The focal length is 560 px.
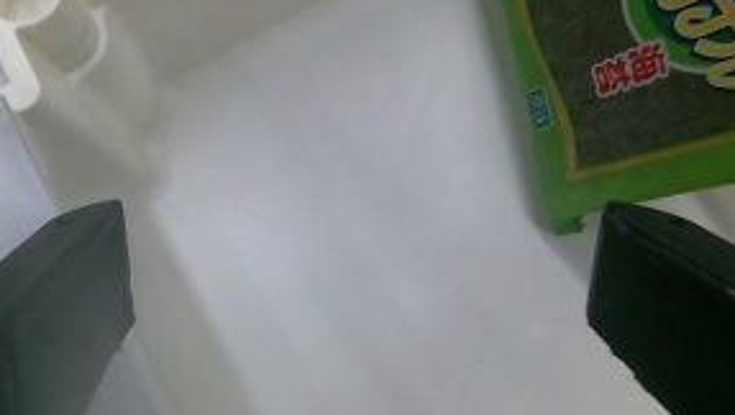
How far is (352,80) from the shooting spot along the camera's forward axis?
0.655 ft

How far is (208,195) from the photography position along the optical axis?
0.186 metres

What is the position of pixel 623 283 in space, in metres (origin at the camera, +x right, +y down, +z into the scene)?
(0.038, 0.011, 0.089)

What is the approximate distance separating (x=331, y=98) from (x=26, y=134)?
4.17 inches

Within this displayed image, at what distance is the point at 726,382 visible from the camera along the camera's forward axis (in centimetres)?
7.3

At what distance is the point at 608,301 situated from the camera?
0.092 m

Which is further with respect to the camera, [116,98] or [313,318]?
[313,318]

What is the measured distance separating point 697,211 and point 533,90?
0.077 m

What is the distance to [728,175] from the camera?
0.143 metres

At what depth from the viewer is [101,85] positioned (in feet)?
0.462

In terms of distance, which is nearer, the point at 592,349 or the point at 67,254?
the point at 67,254

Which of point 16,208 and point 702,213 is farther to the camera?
point 702,213

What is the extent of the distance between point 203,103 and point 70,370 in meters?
0.132

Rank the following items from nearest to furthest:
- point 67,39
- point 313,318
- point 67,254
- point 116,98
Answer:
point 67,254 → point 67,39 → point 116,98 → point 313,318

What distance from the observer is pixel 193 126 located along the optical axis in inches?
7.42

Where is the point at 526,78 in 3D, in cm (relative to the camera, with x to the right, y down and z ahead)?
(5.3, -4.4, 19.4)

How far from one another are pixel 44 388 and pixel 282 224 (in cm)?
12.4

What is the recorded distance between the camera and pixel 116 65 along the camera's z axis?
145mm

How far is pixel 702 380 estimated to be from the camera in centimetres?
7.7

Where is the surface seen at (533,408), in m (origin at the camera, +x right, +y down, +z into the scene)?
(0.054, 0.066, 0.192)

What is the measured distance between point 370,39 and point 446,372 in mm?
119

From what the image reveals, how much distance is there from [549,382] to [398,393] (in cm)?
5.1

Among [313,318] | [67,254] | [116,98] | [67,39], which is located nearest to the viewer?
[67,254]
